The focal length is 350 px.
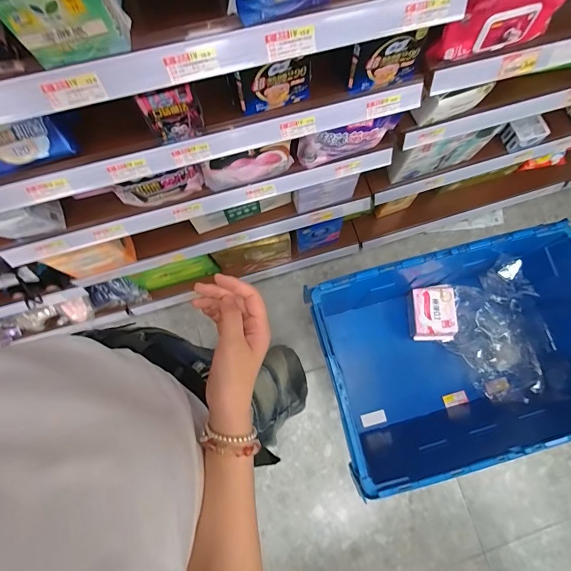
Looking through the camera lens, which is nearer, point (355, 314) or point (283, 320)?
point (355, 314)

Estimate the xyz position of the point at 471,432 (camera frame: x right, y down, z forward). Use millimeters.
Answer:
(404, 319, 750)

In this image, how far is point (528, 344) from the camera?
0.850 metres

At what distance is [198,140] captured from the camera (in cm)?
59.5

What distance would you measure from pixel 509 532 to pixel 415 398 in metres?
0.789

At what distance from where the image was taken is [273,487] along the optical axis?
1.328m

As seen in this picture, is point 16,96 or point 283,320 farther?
point 283,320

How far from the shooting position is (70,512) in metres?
0.193

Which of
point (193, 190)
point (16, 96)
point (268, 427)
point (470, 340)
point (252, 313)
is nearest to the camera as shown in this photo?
point (252, 313)

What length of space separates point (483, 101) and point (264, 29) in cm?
55.2

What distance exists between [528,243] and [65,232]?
101.6 cm

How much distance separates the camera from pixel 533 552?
1.219 m

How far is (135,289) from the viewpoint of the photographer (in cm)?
125.1

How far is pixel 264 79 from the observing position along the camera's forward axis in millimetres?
536

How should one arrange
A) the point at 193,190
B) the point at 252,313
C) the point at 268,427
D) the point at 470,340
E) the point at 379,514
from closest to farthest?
1. the point at 252,313
2. the point at 268,427
3. the point at 193,190
4. the point at 470,340
5. the point at 379,514

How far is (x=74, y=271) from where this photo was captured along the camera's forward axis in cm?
93.5

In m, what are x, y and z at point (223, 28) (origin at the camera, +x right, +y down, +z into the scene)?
(-0.073, -0.310, 0.419)

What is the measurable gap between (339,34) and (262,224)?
620 mm

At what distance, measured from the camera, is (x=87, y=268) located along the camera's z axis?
0.945 meters

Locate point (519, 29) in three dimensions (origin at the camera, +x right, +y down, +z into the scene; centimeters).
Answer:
(37.4, -40.9, 53.1)

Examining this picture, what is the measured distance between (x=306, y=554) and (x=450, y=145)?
142.5cm

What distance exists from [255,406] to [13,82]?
1.624 ft
